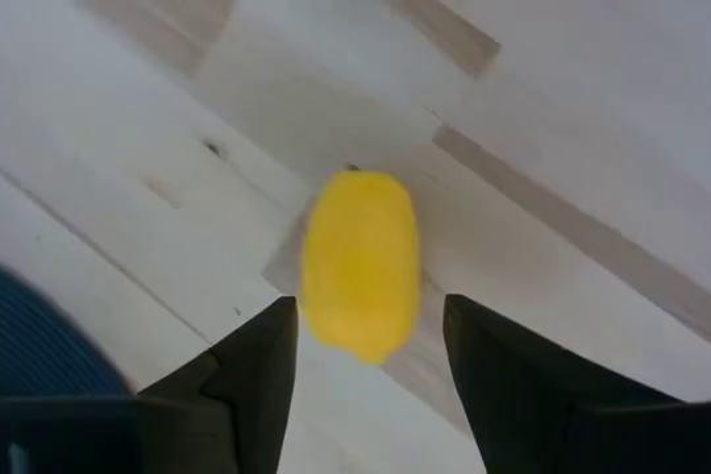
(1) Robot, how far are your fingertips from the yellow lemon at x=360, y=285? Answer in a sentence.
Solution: The distance from the fingertips to the yellow lemon at x=360, y=285 is 4.0 centimeters.
